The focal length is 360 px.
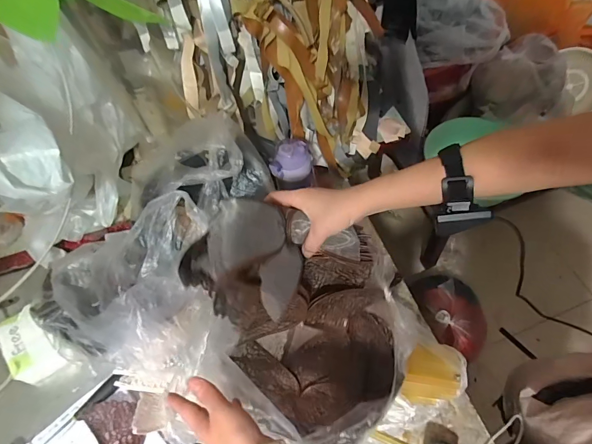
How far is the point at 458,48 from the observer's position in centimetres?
104.4

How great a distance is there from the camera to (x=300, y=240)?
0.497 meters

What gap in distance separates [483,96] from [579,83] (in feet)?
1.213

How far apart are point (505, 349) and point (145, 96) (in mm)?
1373

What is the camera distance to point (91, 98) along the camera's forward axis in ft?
2.535

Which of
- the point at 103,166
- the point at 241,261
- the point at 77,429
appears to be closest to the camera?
the point at 241,261

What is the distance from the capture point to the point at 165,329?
0.627 m

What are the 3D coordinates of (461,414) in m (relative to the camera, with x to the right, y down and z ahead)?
(0.279, 0.323, 0.575)

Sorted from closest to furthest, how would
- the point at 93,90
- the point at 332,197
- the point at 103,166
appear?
the point at 332,197, the point at 93,90, the point at 103,166

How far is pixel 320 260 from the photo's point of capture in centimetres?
51.9

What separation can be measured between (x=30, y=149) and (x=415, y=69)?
2.870 ft

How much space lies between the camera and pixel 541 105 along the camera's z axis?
38.71 inches

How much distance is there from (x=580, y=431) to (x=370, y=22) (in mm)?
749

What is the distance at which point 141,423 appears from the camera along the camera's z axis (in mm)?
609

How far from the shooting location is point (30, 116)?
647mm

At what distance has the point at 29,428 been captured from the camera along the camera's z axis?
0.727 metres

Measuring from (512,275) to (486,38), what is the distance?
34.95 inches

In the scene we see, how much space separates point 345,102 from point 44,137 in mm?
512

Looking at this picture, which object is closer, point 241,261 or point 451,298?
point 241,261

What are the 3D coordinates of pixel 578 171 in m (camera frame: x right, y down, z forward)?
(0.288, -0.052, 0.340)

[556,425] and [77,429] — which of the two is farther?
[77,429]

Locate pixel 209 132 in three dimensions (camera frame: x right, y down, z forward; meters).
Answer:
(-0.139, -0.148, 0.632)

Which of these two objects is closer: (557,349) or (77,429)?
(77,429)
